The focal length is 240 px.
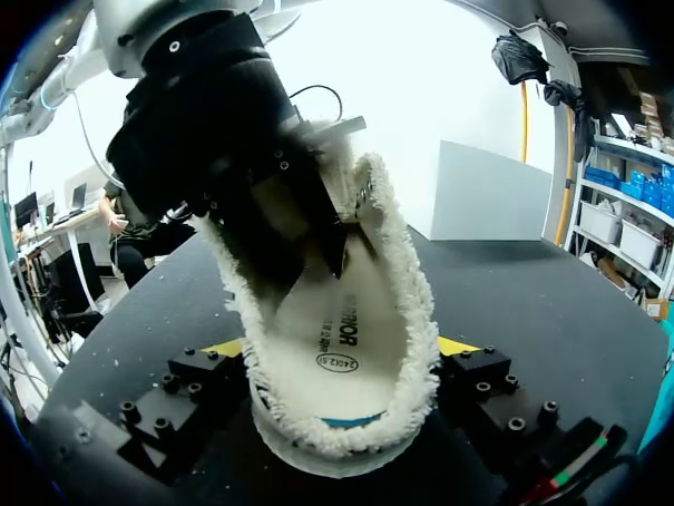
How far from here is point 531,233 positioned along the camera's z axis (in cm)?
33.8

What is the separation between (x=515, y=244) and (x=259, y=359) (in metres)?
0.412

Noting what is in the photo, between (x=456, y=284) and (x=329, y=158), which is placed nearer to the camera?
(x=329, y=158)

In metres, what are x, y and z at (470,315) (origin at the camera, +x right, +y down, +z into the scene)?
(0.104, 0.049, 0.158)

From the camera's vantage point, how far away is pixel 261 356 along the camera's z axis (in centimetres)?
7.4

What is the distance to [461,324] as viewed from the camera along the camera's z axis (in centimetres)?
14.9

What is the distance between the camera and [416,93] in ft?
3.196

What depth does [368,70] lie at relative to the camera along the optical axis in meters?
0.933

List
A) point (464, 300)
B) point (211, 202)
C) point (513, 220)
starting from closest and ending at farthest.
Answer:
point (211, 202), point (464, 300), point (513, 220)

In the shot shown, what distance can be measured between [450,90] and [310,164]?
1.333 m

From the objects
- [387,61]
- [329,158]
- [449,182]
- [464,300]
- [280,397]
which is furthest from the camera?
[387,61]

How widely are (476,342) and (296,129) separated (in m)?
0.173

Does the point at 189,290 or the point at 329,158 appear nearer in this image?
the point at 329,158

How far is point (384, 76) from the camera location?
0.944 meters

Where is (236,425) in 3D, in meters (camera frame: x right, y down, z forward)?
(-0.048, 0.080, 0.080)

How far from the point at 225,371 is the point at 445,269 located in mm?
227

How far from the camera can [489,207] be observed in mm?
307

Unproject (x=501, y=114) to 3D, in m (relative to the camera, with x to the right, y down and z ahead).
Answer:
(0.930, -0.796, 0.909)

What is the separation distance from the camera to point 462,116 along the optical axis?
99.2 centimetres

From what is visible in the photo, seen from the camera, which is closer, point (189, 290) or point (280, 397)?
point (280, 397)

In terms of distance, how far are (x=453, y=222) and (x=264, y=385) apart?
325 millimetres

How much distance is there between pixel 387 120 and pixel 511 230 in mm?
977

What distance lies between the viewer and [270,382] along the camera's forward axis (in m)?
0.066
